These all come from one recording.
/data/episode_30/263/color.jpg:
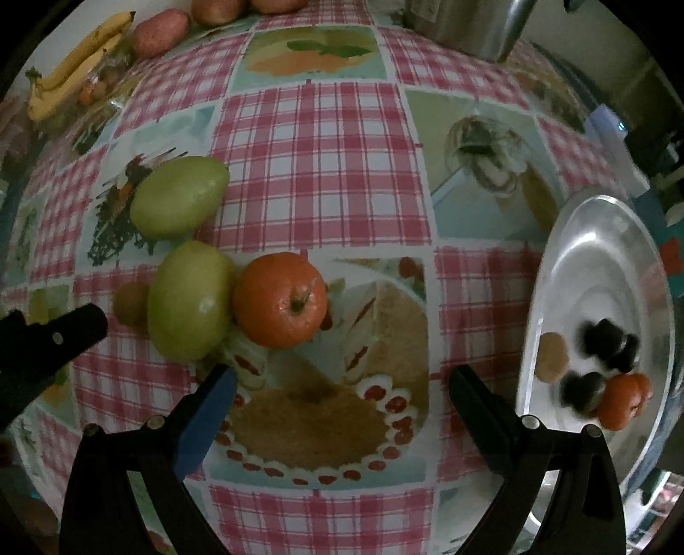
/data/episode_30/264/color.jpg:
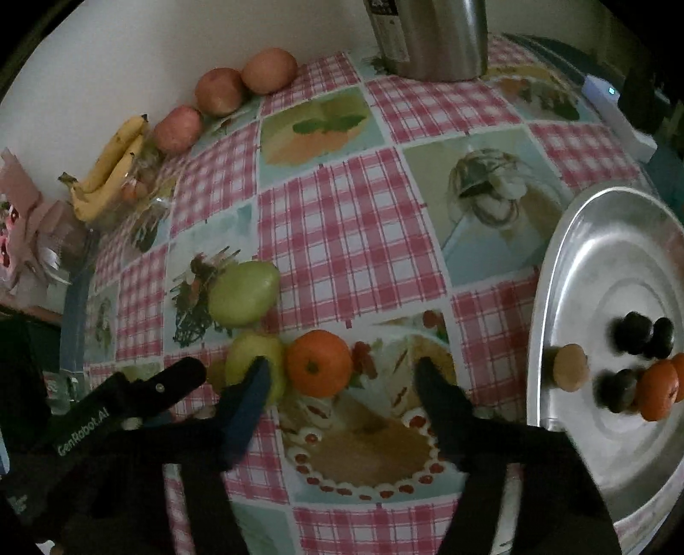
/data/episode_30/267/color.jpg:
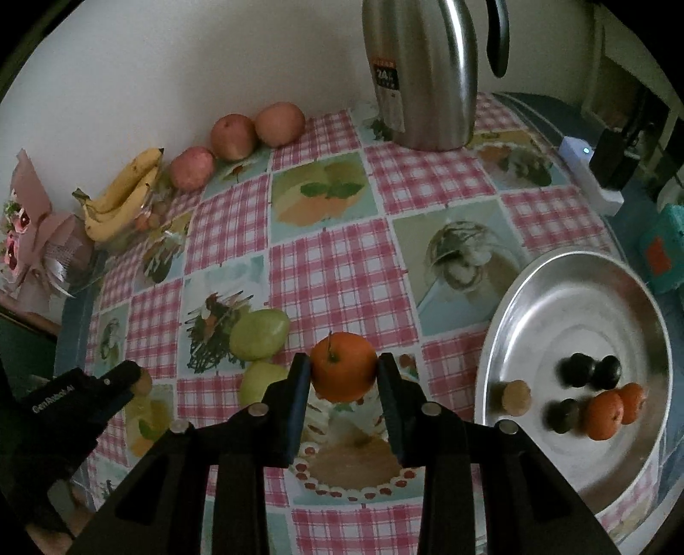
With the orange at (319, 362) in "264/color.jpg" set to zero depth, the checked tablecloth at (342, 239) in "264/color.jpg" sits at 0.047 m.
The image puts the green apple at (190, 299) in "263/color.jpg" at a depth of 0.085 m.
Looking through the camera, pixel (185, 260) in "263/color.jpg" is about 0.086 m away.
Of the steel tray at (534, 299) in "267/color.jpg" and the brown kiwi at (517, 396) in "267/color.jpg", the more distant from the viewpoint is the steel tray.
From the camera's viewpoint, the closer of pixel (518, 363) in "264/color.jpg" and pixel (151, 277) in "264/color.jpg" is pixel (518, 363) in "264/color.jpg".
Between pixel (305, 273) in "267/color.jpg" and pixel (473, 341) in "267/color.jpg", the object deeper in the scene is pixel (305, 273) in "267/color.jpg".
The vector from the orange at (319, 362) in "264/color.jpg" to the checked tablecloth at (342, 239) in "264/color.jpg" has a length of 0.085 m.
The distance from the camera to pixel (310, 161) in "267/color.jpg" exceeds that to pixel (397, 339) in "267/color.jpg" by 0.108 m.
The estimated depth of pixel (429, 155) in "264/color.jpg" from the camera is 0.170 m.
